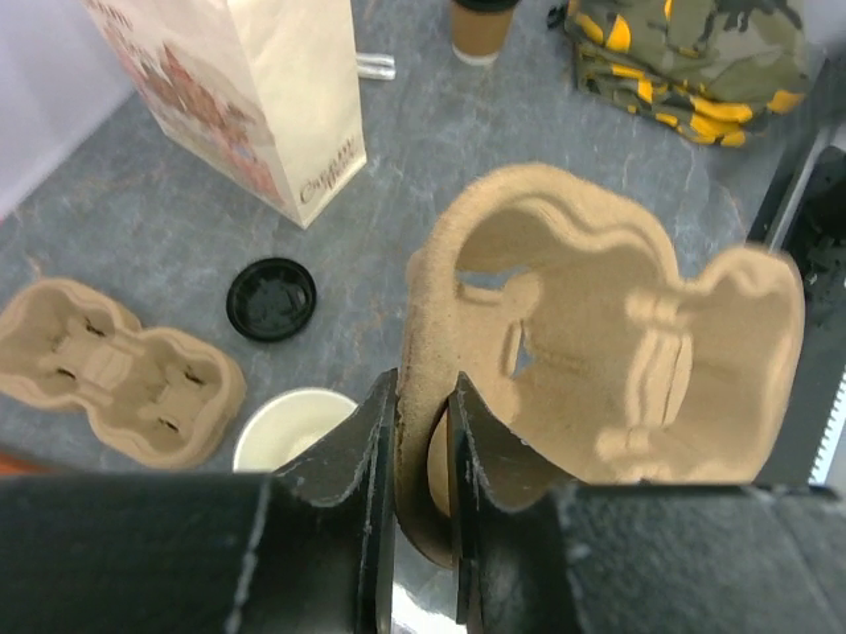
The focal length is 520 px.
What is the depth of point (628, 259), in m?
0.159
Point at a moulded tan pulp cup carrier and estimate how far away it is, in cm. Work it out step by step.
Position in the image: (160, 392)
Endpoints: (90, 420), (139, 322)
Apparent size = √((139 − 90)² + (420 − 322)²) = 110 px
True size ≈ 9.3 cm
Depth = focal length × true size / apparent size = 520 × 9.3 / 110 = 44.0 cm
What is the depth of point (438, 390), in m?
0.120
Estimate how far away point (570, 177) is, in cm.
13.2
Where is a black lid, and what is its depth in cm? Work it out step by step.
Position in the image: (271, 297)
Endpoints: (228, 299), (316, 299)
Apparent size = 316 − 228 = 88 px
True size ≈ 8.8 cm
Depth = focal length × true size / apparent size = 520 × 8.8 / 88 = 52.0 cm
